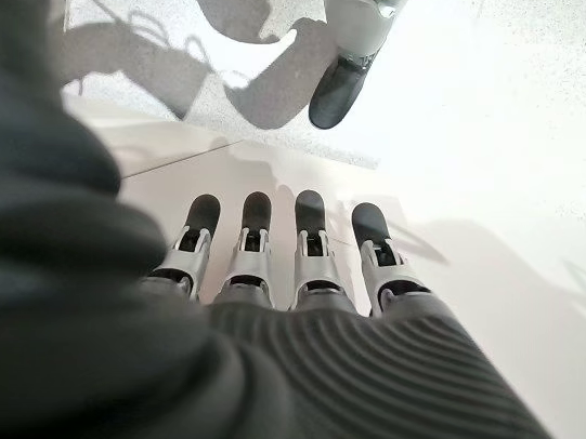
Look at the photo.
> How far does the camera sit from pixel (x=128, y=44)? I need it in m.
Pixel (x=128, y=44) sits about 0.494 m away.
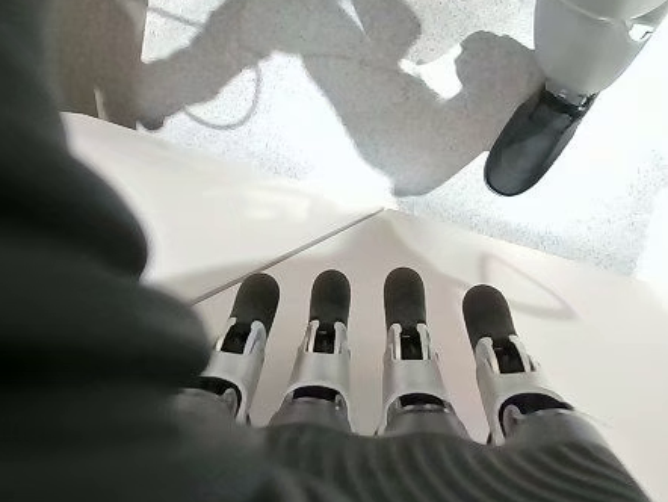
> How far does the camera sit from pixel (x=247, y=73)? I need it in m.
Pixel (x=247, y=73) sits about 0.553 m away.
